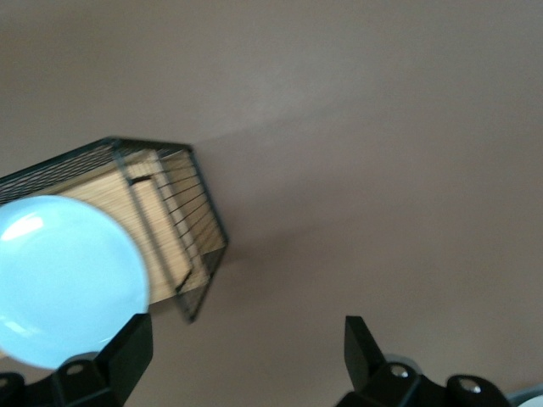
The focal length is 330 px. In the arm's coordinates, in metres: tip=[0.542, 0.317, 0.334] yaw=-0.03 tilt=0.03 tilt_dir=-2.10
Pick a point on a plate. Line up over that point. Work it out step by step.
Plate: at (63, 280)
Going straight down, the gripper lands at: (267, 212)
Gap right in the picture ≈ -0.213 m
Gap up in the picture ≈ -0.041 m
Picture right, in the arm's axes = (cos(yaw), sin(yaw)) = (cos(-0.03), sin(-0.03)) = (1.000, -0.030)
Picture up, in the arm's axes = (-sin(yaw), cos(yaw)) = (0.030, 1.000)
Move = gap right * picture right + gap up * picture up = -0.213 * (1.000, -0.030) + (-0.041) * (0.030, 1.000) = (-0.214, -0.035) m
Goal = tip + move = (0.542, 0.317) + (-0.214, -0.035) = (0.328, 0.282) m
Length of the move = sqrt((-0.214)^2 + (-0.035)^2) = 0.217 m
Lined up already (within 0.02 m)? 0.217 >= 0.02, so no
